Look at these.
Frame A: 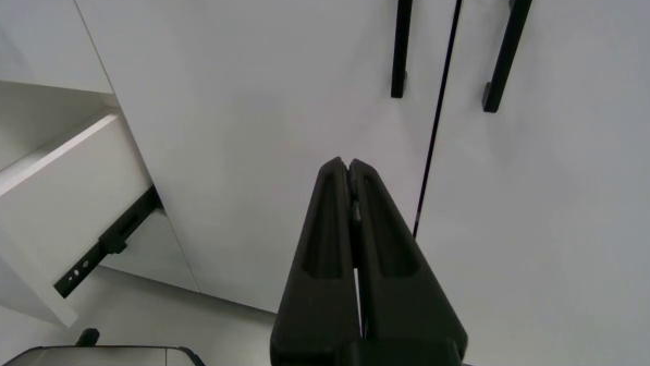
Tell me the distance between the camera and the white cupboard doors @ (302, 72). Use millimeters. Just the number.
353

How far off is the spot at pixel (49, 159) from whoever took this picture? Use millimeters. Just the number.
409

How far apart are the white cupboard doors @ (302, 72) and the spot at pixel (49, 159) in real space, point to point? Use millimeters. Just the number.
315

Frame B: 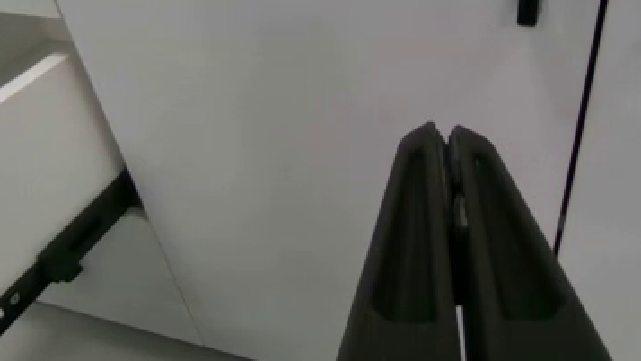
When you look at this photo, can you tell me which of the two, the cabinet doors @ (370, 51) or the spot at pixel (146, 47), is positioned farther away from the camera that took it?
spot at pixel (146, 47)

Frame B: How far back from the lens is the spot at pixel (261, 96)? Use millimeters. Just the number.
445

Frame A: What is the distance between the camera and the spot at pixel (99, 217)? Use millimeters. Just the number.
476

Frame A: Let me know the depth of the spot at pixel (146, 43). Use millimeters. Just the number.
384

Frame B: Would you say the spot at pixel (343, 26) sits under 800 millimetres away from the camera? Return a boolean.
True

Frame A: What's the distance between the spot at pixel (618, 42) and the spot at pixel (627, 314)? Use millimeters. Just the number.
344

